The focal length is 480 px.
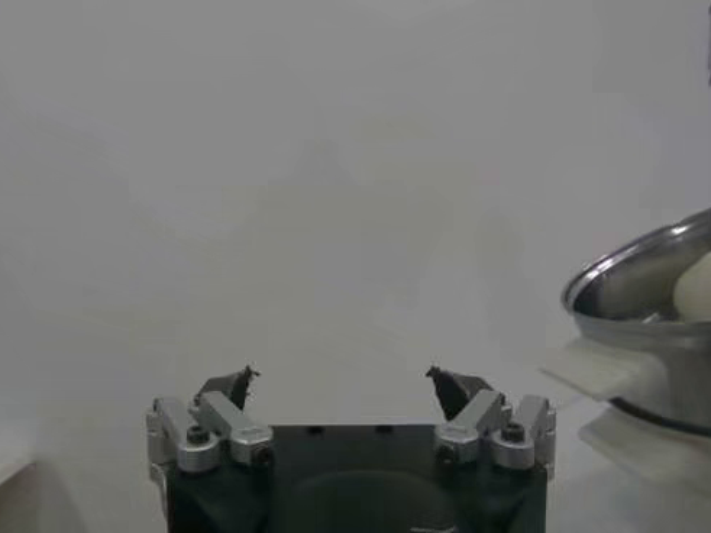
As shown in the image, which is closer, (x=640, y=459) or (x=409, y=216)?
(x=640, y=459)

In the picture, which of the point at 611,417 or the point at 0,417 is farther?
the point at 0,417

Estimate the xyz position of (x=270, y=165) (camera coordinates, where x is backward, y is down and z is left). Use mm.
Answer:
(-613, -131, 112)

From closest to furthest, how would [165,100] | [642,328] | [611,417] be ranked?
1. [642,328]
2. [611,417]
3. [165,100]

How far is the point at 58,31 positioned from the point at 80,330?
390 millimetres

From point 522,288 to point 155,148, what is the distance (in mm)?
519

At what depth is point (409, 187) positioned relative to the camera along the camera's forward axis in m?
0.629

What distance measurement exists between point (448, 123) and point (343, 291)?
0.839 feet

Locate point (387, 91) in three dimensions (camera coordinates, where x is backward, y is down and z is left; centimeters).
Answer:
(-61.4, -22.3, -3.9)

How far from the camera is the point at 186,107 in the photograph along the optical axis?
597 millimetres

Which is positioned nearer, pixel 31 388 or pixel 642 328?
pixel 642 328

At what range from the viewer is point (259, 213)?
2.032 ft

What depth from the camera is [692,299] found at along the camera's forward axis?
426 millimetres

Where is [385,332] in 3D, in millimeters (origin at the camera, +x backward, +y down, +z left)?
(-650, 89, -40)

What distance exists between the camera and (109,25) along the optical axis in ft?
1.897

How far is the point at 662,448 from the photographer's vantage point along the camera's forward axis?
31.7cm

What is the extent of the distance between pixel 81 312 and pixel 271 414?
0.294 m

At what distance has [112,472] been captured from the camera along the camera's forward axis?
0.642 meters

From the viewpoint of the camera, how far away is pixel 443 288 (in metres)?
0.649

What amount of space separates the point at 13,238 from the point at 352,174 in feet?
1.508

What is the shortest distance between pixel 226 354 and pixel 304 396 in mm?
122

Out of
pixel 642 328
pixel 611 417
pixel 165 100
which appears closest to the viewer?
pixel 642 328

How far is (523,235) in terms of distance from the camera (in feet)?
2.124
